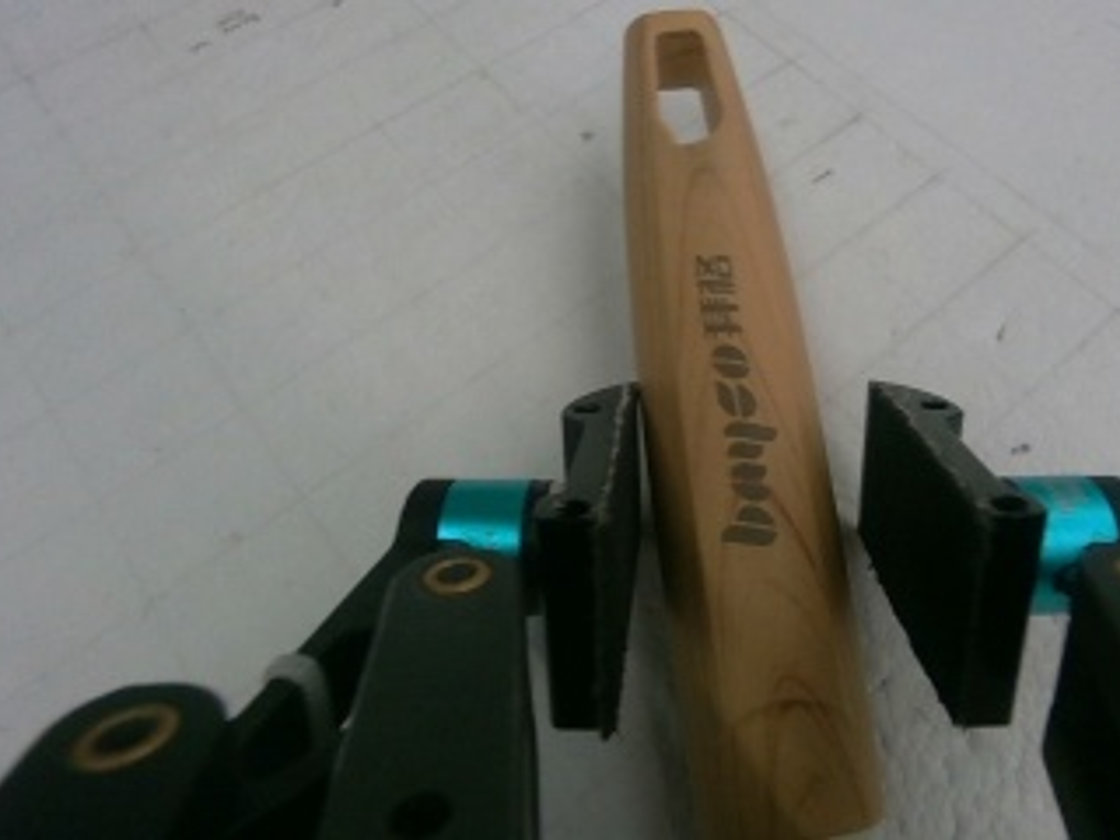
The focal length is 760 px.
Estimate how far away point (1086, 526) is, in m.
0.075
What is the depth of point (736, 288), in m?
0.094
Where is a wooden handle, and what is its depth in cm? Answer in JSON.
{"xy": [775, 712], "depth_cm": 7.4}
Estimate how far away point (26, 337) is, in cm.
12.6
